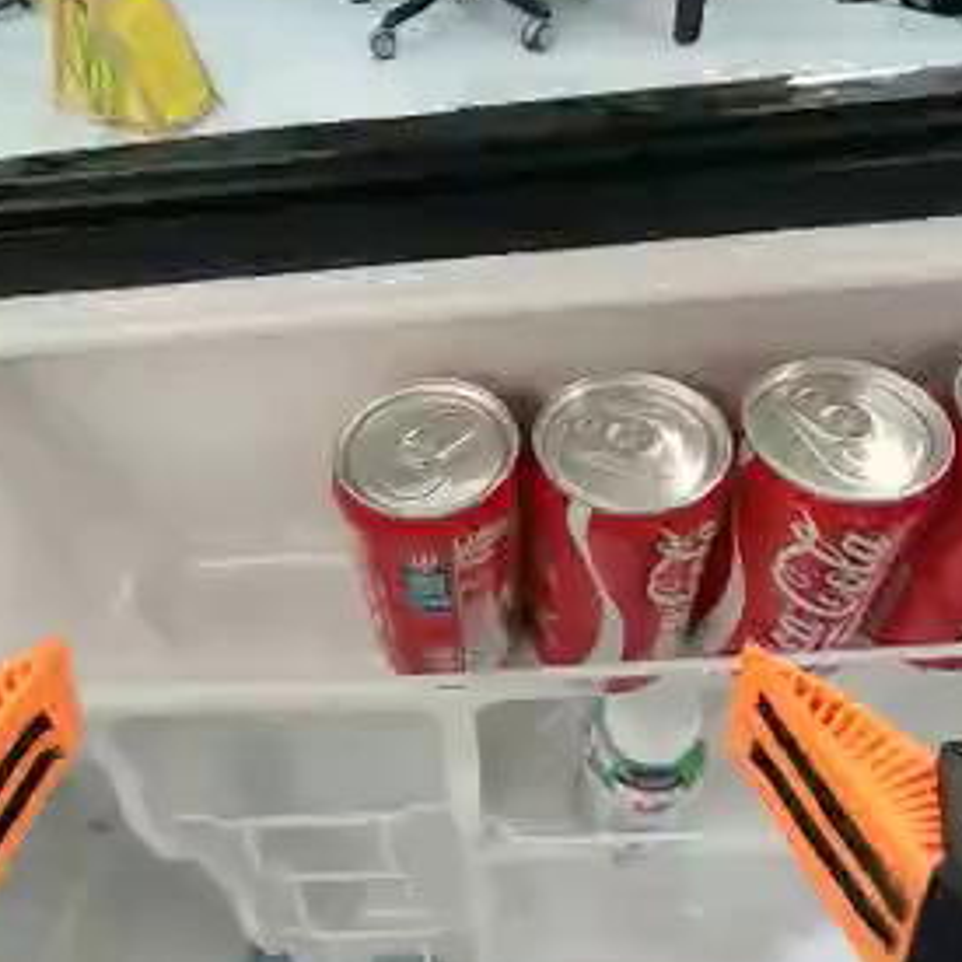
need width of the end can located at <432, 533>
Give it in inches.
1.9 inches.
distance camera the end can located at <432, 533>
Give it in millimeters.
228 millimeters.
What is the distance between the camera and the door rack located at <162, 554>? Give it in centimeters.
33.3 centimeters.
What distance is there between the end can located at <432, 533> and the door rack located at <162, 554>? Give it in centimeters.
14.8 centimeters.
